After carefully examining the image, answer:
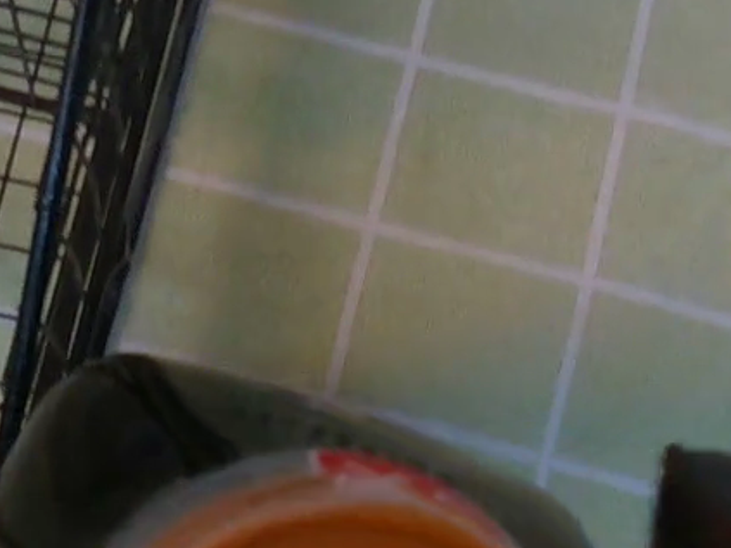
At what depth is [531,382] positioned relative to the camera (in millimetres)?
356

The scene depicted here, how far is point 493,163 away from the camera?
36.3 cm

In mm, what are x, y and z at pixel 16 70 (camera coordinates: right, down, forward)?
(-80, -47, 352)

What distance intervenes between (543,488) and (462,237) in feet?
0.190

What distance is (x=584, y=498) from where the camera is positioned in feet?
1.161

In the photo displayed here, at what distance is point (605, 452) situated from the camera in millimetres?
356

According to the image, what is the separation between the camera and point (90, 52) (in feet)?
0.721

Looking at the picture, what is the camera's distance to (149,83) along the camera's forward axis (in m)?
0.320

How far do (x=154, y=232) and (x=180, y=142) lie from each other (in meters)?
0.022

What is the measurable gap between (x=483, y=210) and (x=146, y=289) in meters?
0.079

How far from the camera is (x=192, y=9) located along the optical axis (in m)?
0.355

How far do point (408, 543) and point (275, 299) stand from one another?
0.845 ft

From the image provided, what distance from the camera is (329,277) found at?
0.354m

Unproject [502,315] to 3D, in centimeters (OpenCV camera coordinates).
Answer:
(3.0, 0.9, 35.8)

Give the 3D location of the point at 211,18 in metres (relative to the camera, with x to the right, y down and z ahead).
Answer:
(-0.036, -0.059, 0.360)

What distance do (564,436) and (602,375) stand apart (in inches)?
0.64

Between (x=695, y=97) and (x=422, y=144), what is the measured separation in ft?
0.213

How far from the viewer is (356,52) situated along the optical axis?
36.3 centimetres
